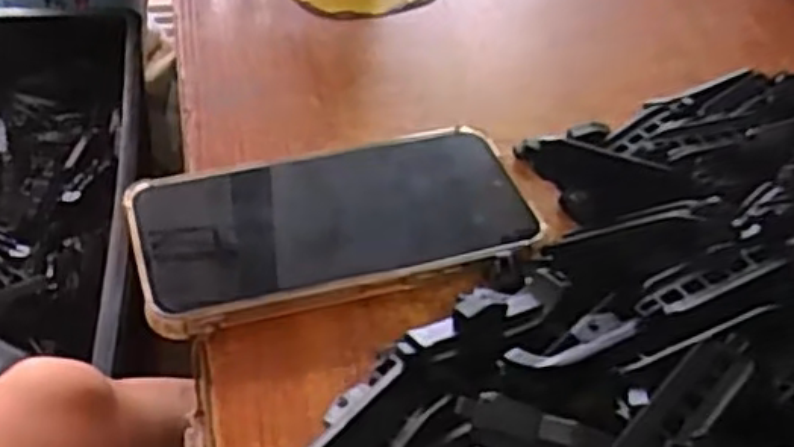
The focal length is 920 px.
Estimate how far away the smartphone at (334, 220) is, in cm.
39.4
